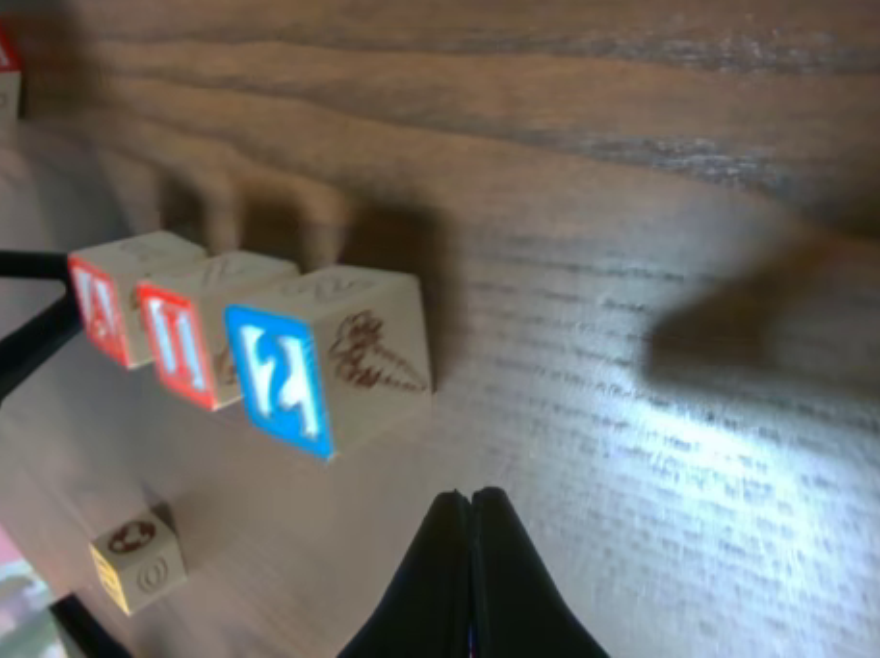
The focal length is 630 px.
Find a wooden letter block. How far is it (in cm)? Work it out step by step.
Position in the image: (135, 553)
Endpoints: (121, 527), (158, 597)
Span in pixels = √((158 − 121)² + (597 − 527)²) = 79 px
Actual span ≈ 3.9 cm
Depth = focal length × actual span ÷ span in pixels = 630 × 3.9 ÷ 79 = 31.1 cm
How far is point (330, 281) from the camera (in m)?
0.137
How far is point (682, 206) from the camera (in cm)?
9.3
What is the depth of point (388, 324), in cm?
12.9
